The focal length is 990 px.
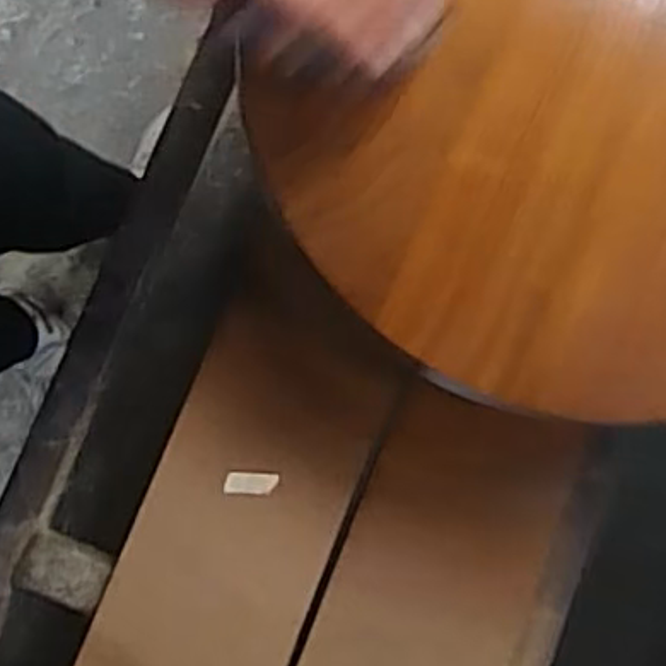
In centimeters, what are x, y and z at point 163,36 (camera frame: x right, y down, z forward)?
(-24.9, -43.4, 139.5)

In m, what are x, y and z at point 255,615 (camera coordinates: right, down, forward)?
(-0.046, 0.162, 0.610)

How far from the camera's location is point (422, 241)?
54.1cm

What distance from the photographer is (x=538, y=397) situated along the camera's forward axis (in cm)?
53.2

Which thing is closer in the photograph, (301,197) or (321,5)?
(321,5)

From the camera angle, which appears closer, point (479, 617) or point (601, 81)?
point (601, 81)

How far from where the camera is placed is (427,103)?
54.3 centimetres

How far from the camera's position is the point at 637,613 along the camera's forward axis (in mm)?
917

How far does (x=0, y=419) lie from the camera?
136.2 centimetres

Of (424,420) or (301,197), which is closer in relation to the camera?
(301,197)

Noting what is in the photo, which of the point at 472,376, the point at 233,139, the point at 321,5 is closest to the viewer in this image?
the point at 321,5

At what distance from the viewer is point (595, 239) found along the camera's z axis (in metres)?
0.543

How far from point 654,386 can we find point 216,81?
33.8 cm

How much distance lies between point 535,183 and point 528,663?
29.5 cm

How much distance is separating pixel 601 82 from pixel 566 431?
218 mm

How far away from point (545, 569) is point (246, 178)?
18.87 inches

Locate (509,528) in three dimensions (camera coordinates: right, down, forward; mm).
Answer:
(107, 115, 620)

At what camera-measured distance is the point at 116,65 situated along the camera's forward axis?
1394 mm

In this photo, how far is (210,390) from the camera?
0.633 meters

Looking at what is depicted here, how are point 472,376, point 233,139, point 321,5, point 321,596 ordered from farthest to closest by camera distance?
point 233,139 > point 321,596 > point 472,376 > point 321,5

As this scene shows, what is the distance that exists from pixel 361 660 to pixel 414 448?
0.125m

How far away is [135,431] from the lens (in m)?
0.958

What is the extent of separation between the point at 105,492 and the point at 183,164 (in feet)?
1.331
